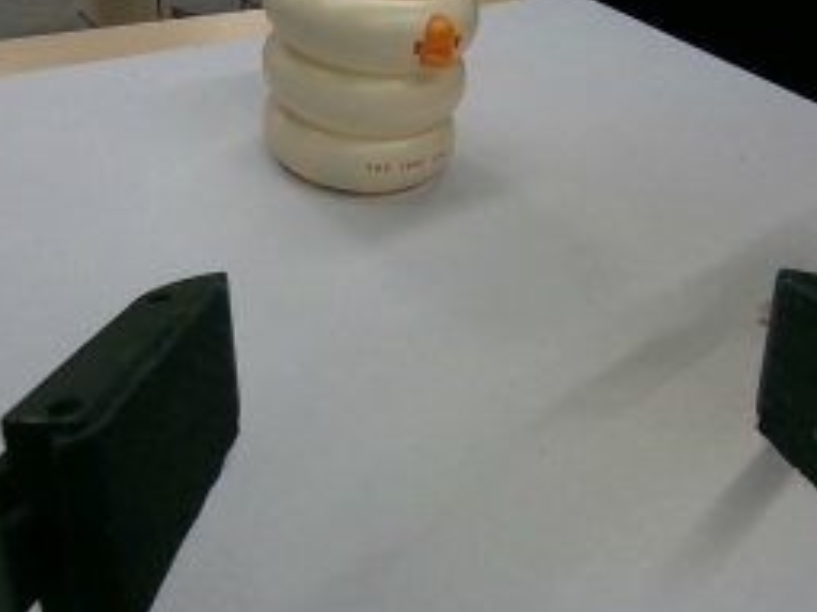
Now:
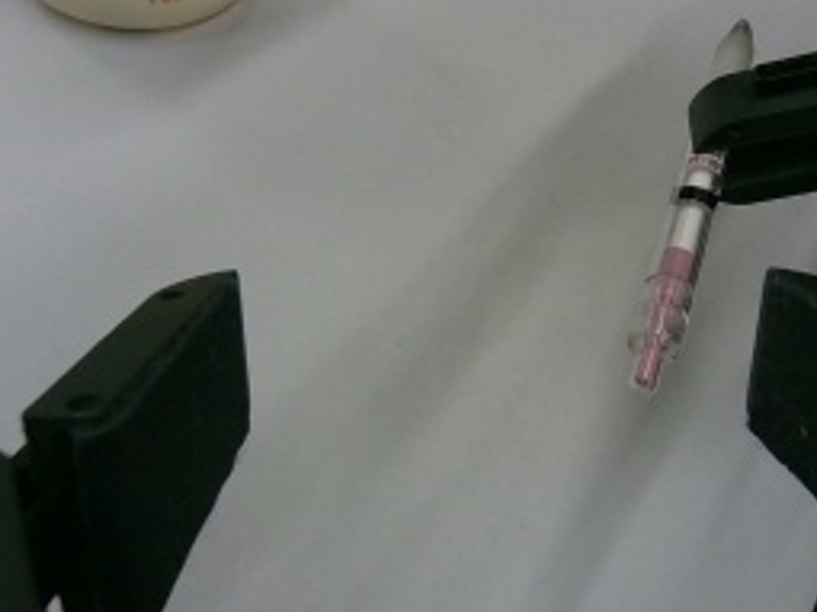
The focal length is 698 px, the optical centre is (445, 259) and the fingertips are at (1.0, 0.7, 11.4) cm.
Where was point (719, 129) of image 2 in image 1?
out of view
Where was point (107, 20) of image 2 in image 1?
[330, 181]
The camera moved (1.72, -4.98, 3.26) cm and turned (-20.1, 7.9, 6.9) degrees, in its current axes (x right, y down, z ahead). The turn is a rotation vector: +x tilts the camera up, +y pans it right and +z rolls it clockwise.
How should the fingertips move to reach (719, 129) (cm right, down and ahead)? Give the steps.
Same point in image 1: out of view, so can't triangulate
Depth by eye: about 17.8 cm
Right of the camera = (x - centre x) * depth / focal length = (719 - 445) * 17.8 / 698 = 7.0 cm
Down from the camera = (y - centre y) * depth / focal length = (129 - 259) * 17.8 / 698 = -3.3 cm
From the fingertips = (right, down, depth) - fingertips = (7.0, -3.3, 17.8) - (1.0, 0.7, 11.4) = (6.0, -4.0, 6.4) cm
Between the fingers? no
